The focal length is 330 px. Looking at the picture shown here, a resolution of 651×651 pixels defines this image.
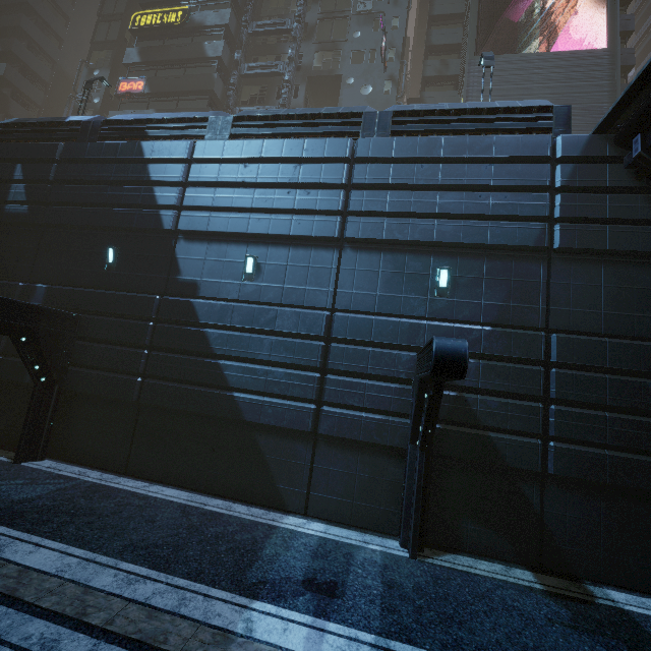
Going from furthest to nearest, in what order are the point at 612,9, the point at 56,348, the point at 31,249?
the point at 612,9 → the point at 31,249 → the point at 56,348

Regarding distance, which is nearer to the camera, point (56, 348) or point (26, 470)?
point (26, 470)

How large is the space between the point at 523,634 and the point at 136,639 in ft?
20.7

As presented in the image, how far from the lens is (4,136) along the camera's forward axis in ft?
47.9

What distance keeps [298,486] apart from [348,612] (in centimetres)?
393

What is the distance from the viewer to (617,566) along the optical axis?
7.73 meters

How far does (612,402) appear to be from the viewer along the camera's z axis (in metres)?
8.16

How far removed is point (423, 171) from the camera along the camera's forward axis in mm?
10172

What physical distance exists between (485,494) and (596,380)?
4.07 m

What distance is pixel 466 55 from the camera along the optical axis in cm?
2286

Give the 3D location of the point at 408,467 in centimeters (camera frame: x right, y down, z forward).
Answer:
(216, 370, 849)

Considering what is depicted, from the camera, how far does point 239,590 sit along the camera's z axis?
5840 mm

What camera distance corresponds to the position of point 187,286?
1123 cm

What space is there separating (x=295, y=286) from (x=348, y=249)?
6.76 ft

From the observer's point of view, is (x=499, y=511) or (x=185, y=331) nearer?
(x=499, y=511)

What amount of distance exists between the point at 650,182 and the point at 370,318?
8.34 m

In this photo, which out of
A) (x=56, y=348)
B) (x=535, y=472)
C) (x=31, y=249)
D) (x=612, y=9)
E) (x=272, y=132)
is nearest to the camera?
(x=535, y=472)

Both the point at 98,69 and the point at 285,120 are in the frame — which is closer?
the point at 285,120

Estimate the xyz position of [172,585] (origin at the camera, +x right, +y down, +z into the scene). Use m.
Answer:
(-2.70, 4.58, 5.73)

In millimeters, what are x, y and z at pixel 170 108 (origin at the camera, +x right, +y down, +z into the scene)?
(-12219, -17107, 25641)

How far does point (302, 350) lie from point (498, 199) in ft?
24.0

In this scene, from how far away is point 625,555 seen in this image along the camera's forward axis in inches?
305

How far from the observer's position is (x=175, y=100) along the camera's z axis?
84.0ft
